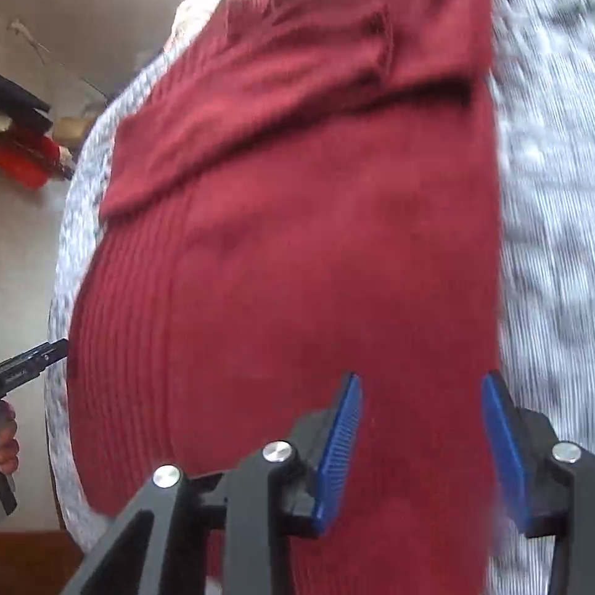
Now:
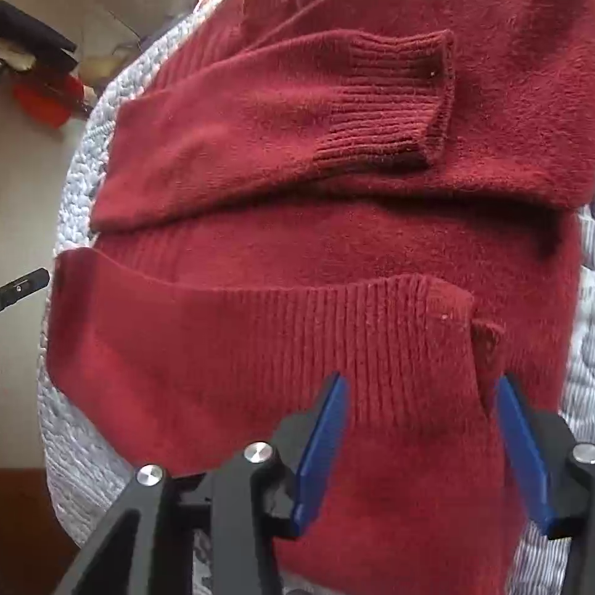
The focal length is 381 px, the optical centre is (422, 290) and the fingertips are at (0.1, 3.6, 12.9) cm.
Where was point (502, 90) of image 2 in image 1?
[424, 26]
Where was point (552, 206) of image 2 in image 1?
[464, 77]
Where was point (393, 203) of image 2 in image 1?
[358, 111]
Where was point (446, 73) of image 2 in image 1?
[386, 26]
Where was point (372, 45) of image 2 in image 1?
[333, 22]
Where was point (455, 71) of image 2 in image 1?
[392, 23]
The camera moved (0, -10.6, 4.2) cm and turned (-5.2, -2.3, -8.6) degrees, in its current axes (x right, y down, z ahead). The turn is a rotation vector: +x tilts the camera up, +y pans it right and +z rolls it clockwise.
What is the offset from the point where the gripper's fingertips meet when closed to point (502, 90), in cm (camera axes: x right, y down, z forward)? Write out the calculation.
Match in image 1: (424, 26)
Lens distortion: too large to triangulate
Depth by eye ≈ 16.5 cm
Right of the camera ≈ 3.9 cm
Down from the camera ≈ -9.8 cm
Offset = (right, down, depth) − fingertips = (3.9, -9.8, 16.5) − (0.1, 3.6, 12.9) = (3.8, -13.4, 3.6) cm
Would closing now pinch that exact spot? no
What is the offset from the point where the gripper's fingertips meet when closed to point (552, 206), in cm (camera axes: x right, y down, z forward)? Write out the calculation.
Match in image 1: (464, 77)
Lens distortion: too large to triangulate
Depth by eye ≈ 14.9 cm
Right of the camera ≈ 5.4 cm
Down from the camera ≈ -3.5 cm
Offset = (right, down, depth) − fingertips = (5.4, -3.5, 14.9) − (0.1, 3.6, 12.9) = (5.3, -7.1, 2.0) cm
Would closing now pinch that exact spot? no
